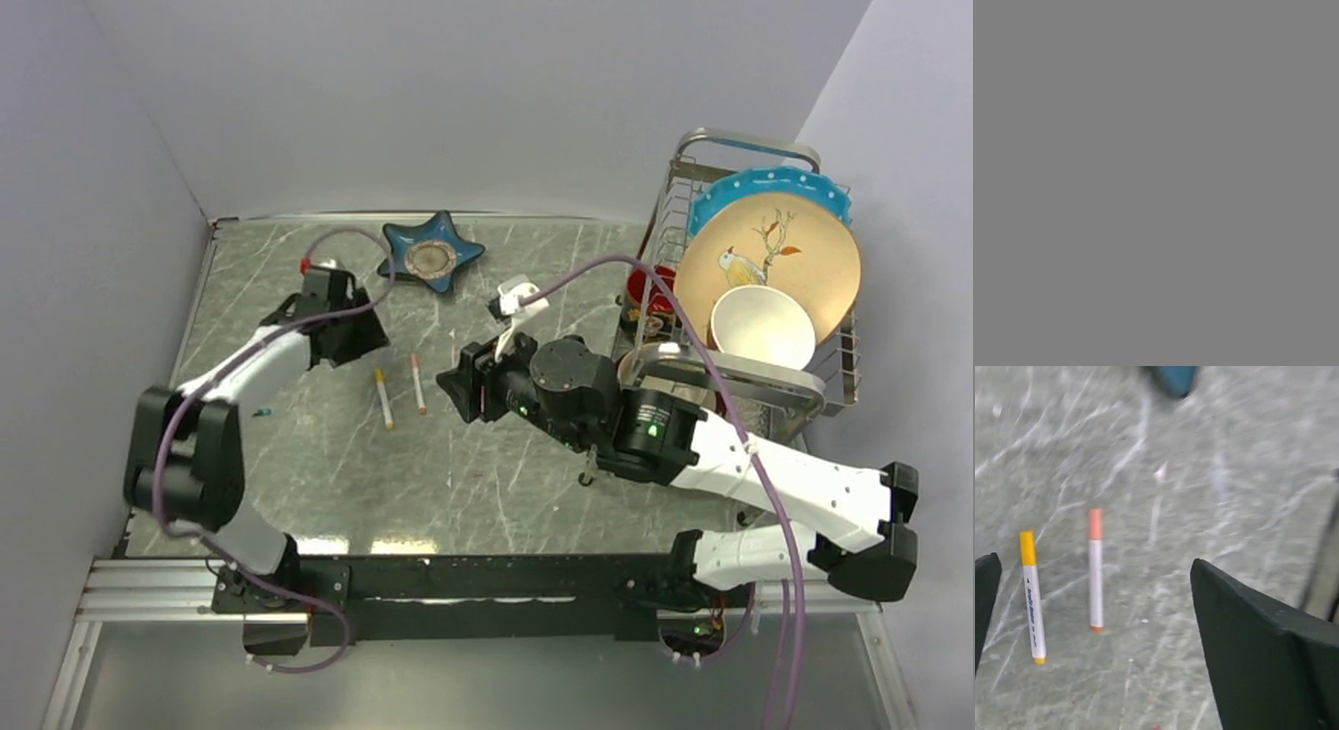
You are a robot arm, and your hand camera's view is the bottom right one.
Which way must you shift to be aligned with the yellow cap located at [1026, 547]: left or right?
left
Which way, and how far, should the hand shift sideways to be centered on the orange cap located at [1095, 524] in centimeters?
left by 1 cm
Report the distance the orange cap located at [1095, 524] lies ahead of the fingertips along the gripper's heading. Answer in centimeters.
13 cm
